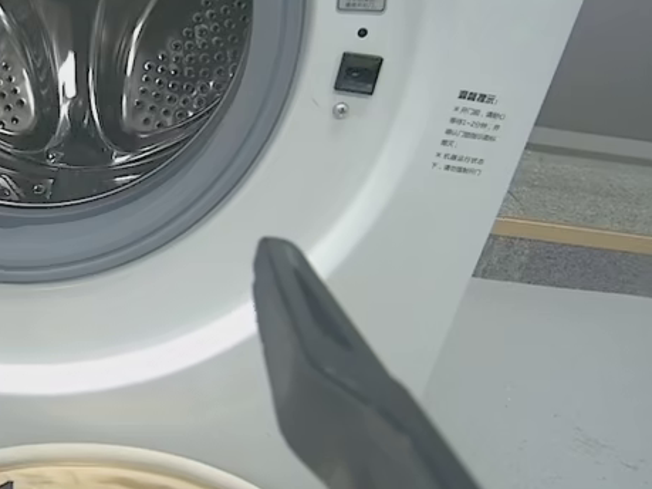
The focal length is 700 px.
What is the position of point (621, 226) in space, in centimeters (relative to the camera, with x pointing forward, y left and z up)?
(129.7, -47.3, 3.2)

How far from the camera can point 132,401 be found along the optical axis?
1.541 ft

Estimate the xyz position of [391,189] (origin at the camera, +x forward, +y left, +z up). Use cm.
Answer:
(41.5, -3.6, 3.0)

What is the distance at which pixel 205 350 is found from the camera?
46.0 centimetres

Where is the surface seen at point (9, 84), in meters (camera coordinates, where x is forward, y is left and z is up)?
(0.696, 0.335, 0.171)

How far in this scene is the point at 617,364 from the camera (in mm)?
1165

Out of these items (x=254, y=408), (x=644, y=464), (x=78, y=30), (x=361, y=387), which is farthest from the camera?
(x=644, y=464)

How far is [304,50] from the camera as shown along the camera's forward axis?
383 millimetres

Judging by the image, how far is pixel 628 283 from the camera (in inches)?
54.16

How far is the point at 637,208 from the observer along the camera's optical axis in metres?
1.38

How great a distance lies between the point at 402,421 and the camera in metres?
0.07

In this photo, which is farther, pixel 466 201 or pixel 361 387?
pixel 466 201

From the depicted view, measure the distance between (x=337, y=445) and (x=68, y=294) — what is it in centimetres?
40.0

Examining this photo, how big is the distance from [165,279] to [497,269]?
3.041ft

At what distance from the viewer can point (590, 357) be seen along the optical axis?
1.17 m

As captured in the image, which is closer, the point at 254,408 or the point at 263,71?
the point at 263,71

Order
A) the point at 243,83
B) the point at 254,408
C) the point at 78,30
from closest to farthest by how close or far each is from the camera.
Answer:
the point at 243,83 < the point at 254,408 < the point at 78,30

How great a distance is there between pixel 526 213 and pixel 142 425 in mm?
912

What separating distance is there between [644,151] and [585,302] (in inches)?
20.19

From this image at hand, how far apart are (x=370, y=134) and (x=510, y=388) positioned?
715 millimetres

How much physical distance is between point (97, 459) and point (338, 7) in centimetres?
32.9

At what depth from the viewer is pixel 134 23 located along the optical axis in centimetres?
64.2

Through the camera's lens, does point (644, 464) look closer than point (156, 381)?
No
